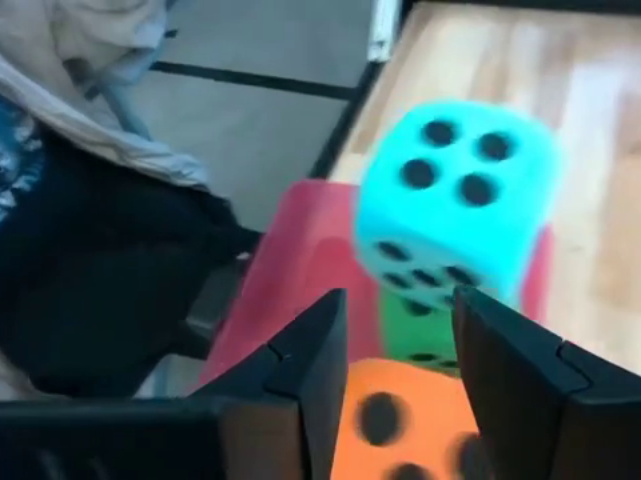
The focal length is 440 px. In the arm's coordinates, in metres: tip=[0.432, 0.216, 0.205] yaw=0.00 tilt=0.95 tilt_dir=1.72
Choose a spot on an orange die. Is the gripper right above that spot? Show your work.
Orange die: pixel (402, 427)
Where the gripper would land: (427, 366)
Offset right in the picture ≈ -0.009 m
Offset up in the picture ≈ -0.020 m
Picture right, in the arm's axes = (cos(yaw), sin(yaw)) = (cos(0.00), sin(0.00)) = (1.000, 0.000)
Picture up, in the arm's axes = (-sin(yaw), cos(yaw)) = (0.000, 1.000)
Move = offset right × picture right + offset up × picture up = -0.009 × (1.000, 0.000) + (-0.020) × (0.000, 1.000) = (-0.009, -0.020) m
Goal = tip + move = (0.432, 0.216) + (-0.009, -0.020) = (0.423, 0.196) m
Distance to move = √((-0.009)² + (-0.020)²) = 0.022 m
Lined up (within 0.02 m)? 0.022 ≥ 0.02, so no
